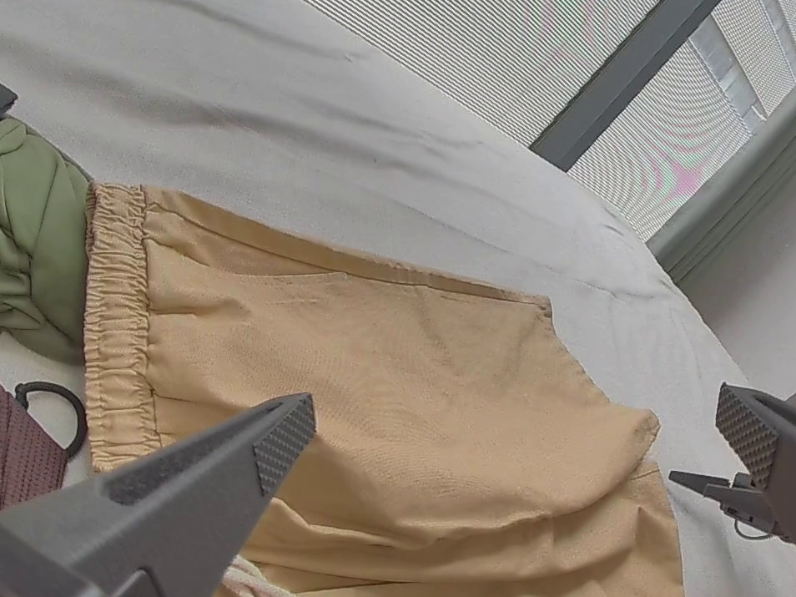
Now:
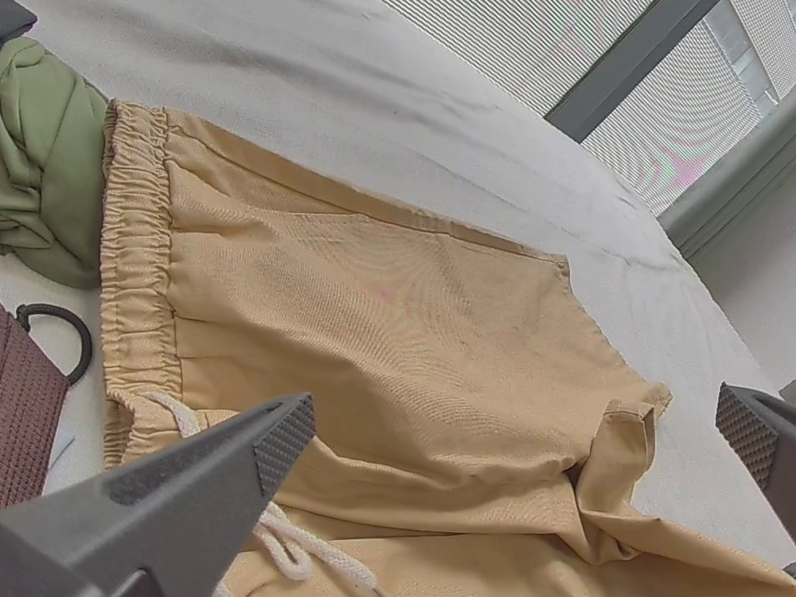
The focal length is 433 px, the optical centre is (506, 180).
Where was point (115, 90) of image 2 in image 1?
[96, 164]
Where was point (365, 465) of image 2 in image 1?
[334, 531]
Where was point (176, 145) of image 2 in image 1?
[154, 223]
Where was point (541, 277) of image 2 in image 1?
[523, 321]
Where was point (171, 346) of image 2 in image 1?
[151, 422]
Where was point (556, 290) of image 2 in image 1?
[537, 333]
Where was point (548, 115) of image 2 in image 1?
[535, 144]
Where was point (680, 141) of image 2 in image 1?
[669, 162]
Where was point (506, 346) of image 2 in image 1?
[484, 394]
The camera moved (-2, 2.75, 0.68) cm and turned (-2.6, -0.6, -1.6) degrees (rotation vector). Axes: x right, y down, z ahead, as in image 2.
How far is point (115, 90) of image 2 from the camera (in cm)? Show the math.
Match in image 1: (96, 164)
Lens distortion: too large to triangulate
Depth: about 21.8 cm
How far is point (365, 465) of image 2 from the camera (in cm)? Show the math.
Match in image 1: (334, 531)
Lens distortion: too large to triangulate
Depth: about 15.6 cm
